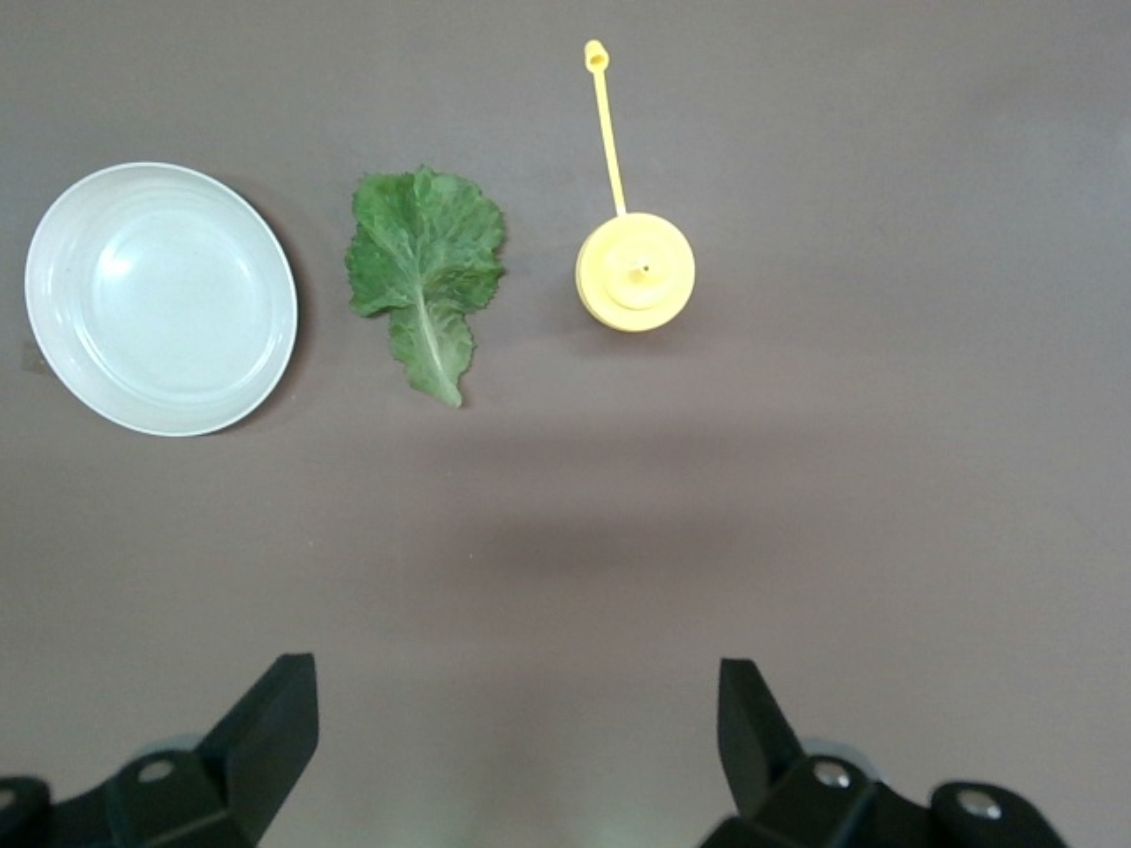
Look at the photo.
To bring the yellow squeeze bottle at 633,260 toward the leaf at 421,260, should the gripper drag it rightward in the image?
Answer: no
In a horizontally flipped copy of this photo, is the leaf at 421,260 to the left or right of the yellow squeeze bottle at 633,260?
Answer: right
